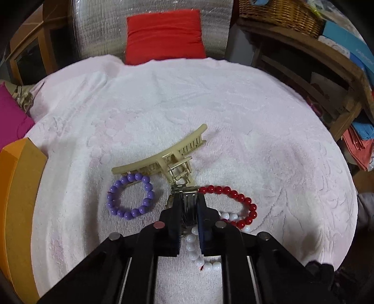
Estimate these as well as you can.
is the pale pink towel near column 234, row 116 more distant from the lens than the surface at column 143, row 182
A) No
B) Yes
B

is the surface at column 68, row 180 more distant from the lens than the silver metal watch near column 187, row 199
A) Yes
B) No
A

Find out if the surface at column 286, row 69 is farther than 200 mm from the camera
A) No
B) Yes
B

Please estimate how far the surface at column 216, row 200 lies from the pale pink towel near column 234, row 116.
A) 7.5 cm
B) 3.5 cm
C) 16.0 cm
C

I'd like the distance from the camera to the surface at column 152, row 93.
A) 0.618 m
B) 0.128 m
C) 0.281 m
C

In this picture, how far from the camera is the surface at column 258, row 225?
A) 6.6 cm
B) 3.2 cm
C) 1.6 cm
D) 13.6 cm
D

